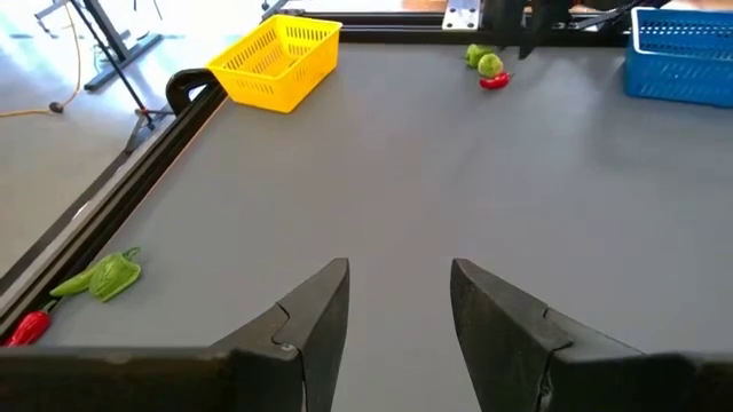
> Hey, are your fingertips off to the left of the red chili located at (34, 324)?
nope
> In which direction, left or right, would the green pepper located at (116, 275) need to slide to be horizontally centred in this wrist-camera image?
right
> Would the gripper fingertips overshoot the green pepper given a forward move of 9 inches?
yep
